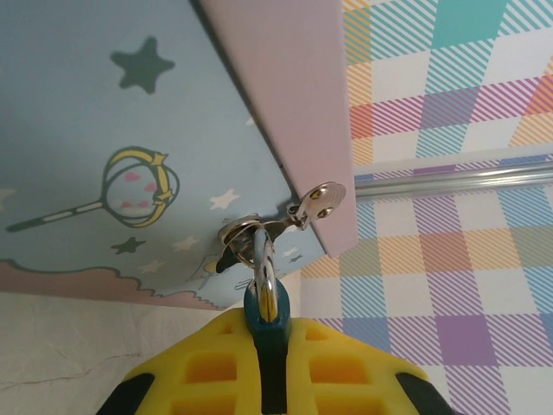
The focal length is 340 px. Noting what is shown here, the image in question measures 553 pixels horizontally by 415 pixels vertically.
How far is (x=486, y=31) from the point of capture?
47.7 cm

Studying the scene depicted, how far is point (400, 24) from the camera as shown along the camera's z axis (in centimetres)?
47.3

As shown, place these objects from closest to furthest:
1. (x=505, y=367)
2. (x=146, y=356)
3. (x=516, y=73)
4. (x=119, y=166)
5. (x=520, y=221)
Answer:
(x=119, y=166) < (x=146, y=356) < (x=516, y=73) < (x=505, y=367) < (x=520, y=221)

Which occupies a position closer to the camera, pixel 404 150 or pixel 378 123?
pixel 378 123

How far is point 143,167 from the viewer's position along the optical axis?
0.213 ft

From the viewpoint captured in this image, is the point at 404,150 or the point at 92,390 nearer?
the point at 92,390

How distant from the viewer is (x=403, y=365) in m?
0.066

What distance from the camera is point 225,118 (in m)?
0.062

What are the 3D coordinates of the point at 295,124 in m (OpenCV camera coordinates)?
(0.005, -0.017, 0.067)

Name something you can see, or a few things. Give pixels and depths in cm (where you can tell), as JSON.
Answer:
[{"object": "light-blue cartoon tin", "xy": [104, 130]}, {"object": "small teal padlock", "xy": [266, 327], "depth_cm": 7.6}]

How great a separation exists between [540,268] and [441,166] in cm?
27.0

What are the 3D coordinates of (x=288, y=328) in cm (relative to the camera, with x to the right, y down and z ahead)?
(0.4, 2.8, 8.0)

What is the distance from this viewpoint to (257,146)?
0.070 m

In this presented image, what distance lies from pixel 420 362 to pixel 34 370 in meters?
0.652

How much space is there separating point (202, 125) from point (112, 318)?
14.1 cm

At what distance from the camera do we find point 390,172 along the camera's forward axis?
2.536ft

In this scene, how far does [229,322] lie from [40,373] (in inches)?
3.72

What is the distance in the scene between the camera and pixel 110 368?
0.161 meters
